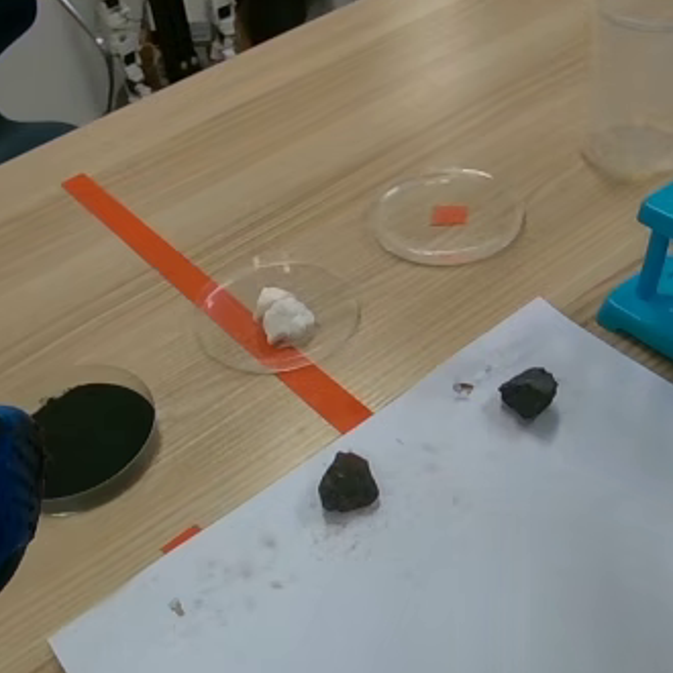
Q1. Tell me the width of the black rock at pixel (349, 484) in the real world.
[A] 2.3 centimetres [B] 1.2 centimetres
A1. A

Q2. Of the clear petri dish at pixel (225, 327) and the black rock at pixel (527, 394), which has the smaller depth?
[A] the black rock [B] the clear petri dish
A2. A

